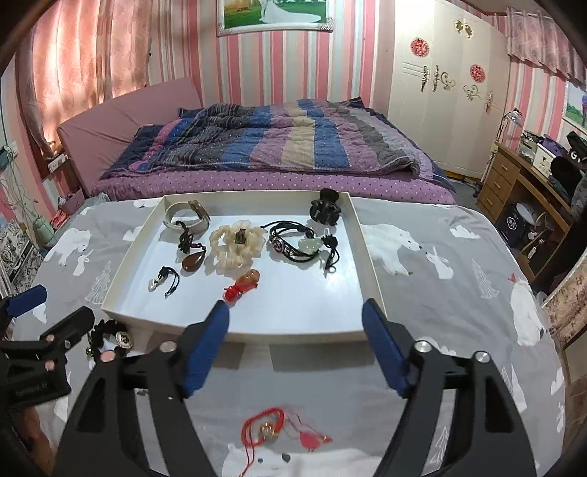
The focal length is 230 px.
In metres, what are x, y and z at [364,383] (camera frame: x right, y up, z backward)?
(0.070, -0.143, -0.186)

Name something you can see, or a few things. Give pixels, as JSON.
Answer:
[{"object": "red string bracelet", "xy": [270, 428]}]

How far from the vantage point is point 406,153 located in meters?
0.987

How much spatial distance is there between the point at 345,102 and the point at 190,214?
2.663 meters

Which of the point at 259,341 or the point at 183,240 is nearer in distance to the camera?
the point at 259,341

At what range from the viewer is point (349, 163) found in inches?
39.79

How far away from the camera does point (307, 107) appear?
2.047 m

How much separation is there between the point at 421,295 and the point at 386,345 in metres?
0.226

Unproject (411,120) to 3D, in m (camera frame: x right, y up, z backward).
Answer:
(1.215, 1.249, -1.866)

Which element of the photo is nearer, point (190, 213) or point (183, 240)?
point (183, 240)

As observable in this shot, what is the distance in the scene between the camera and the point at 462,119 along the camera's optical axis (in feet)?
5.639

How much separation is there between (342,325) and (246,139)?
1298 mm

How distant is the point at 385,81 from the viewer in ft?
5.854

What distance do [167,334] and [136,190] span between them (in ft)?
3.823

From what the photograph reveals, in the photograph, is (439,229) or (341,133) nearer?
(439,229)

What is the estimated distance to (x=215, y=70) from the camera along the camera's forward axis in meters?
2.090

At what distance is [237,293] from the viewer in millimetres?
254

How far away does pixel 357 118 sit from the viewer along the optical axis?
1.736 m
